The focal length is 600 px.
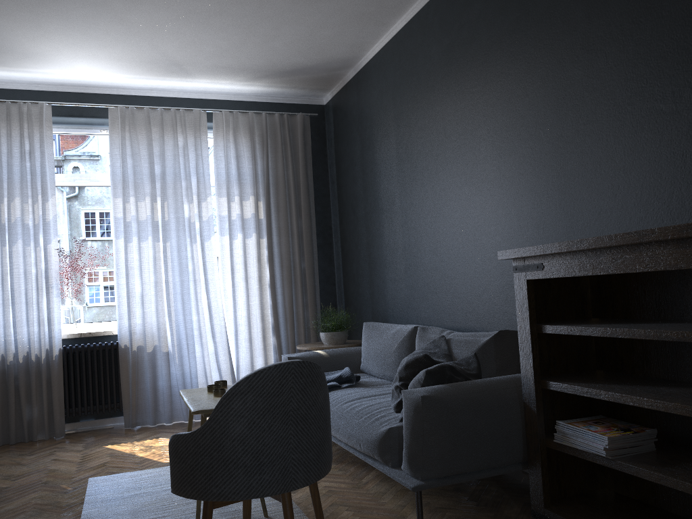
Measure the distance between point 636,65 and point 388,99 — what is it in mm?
2437

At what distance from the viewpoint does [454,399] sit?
253cm

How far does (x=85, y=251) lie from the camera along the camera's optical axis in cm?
542

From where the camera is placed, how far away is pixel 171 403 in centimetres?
520

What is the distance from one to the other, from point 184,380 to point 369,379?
6.31 feet

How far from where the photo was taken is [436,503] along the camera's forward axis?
2.86 metres

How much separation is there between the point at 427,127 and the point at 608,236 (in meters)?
2.29

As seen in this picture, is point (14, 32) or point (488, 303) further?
point (14, 32)

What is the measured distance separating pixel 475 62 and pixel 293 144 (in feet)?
8.48

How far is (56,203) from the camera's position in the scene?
536cm

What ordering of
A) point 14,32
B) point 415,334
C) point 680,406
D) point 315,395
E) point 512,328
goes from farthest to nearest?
1. point 14,32
2. point 415,334
3. point 512,328
4. point 315,395
5. point 680,406

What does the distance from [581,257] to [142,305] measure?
3980 millimetres

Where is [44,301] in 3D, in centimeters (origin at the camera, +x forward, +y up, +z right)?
(495, -26, -249)

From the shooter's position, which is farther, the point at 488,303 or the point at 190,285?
the point at 190,285

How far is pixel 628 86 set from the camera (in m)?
2.50

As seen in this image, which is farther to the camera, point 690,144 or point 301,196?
point 301,196

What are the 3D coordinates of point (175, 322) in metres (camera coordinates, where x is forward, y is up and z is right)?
(5.23, -0.47, -1.49)

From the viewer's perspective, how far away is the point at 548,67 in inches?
116

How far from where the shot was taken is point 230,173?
5.48 metres

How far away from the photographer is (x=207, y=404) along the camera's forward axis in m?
2.84

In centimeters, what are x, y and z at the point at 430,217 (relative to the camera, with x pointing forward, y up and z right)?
(413, 36, 59)

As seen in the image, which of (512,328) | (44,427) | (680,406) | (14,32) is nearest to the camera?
(680,406)

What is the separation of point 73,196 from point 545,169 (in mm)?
4218
